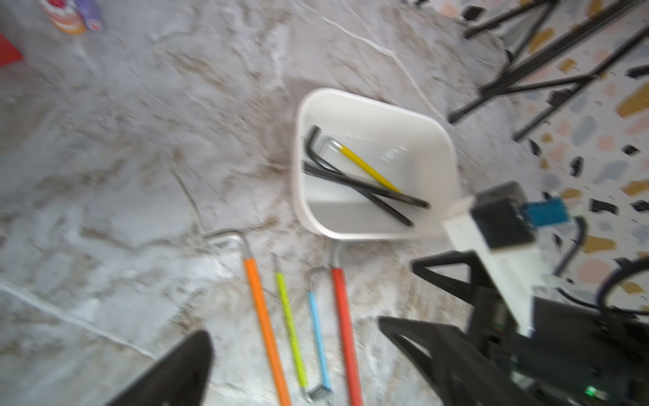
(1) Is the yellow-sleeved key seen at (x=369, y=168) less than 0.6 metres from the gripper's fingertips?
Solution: yes
